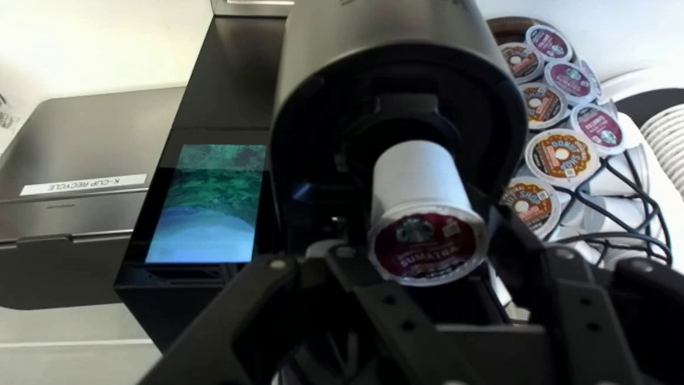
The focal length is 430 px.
**Question:** I'm trying to figure out how much farther back the spot at pixel (116, 110) is than the spot at pixel (209, 234). Any idea? Measure in centimetres. Round it.
**Answer:** From the camera, the spot at pixel (116, 110) is more distant than the spot at pixel (209, 234) by 24 centimetres.

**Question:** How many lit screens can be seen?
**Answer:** There is one lit screen.

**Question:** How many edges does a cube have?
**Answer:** Twelve edges

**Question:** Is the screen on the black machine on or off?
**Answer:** The screen is on, showing a blue and green picture.

**Question:** Find the distance between the spot at pixel (150, 10) and the camera. Measure in centimetres. Round it.
**Answer:** The spot at pixel (150, 10) appears at a camera distance of 44 centimetres.

**Question:** Which is nearest the camera out of the white coffee pod at pixel (418, 175) and the spot at pixel (272, 78)?
**Answer:** Looking at the white coffee pod at pixel (418, 175) and the spot at pixel (272, 78), what sits nearer the lens is the white coffee pod at pixel (418, 175).

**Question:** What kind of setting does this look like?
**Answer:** It looks like a coffee station with a coffee machine and a supply of pods.

**Question:** i need the depth for the spot at pixel (401, 259)
Measure in centimetres. Round it.
**Answer:** The camera is separated from the spot at pixel (401, 259) by 17 centimetres.

